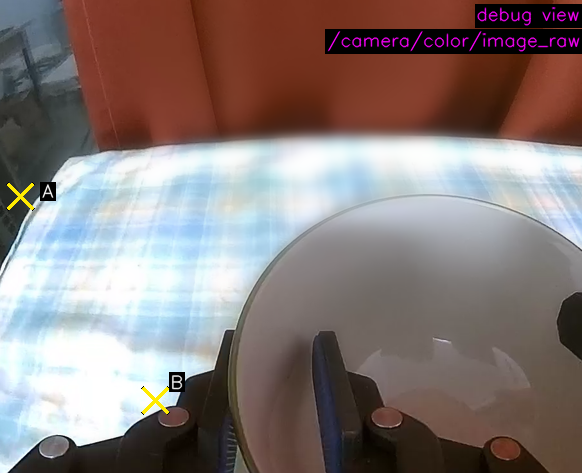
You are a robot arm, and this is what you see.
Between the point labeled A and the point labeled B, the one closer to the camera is the point labeled B.
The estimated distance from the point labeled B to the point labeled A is 60 inches.
